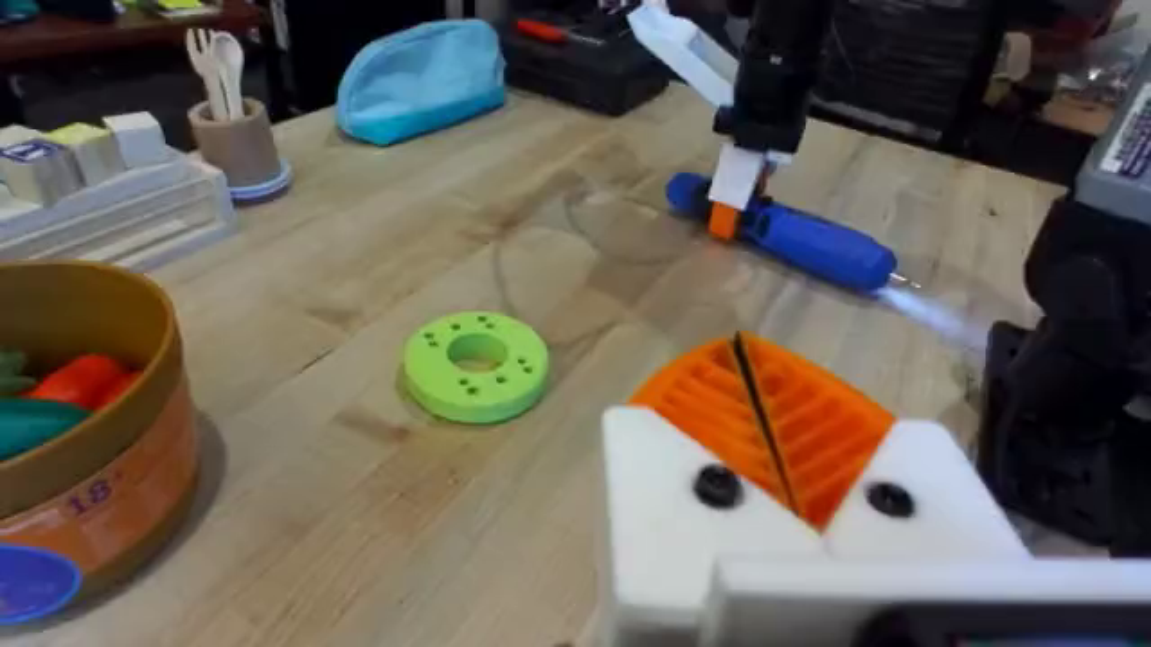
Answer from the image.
> In the real world, how wide is the lime-green disc?
[A] 86 millimetres
[B] 45 millimetres
A
> Which of the lime-green disc or the blue screwdriver is the shorter distance from the camera?
[A] the lime-green disc
[B] the blue screwdriver
A
> How far is the lime-green disc @ 477,351 from the orange-brown bucket @ 98,491?
[A] 444 millimetres
[B] 218 millimetres
B
> Of the two, the vegetable @ 85,378 and the orange-brown bucket @ 98,491, which one is farther back?
[A] the vegetable
[B] the orange-brown bucket
A
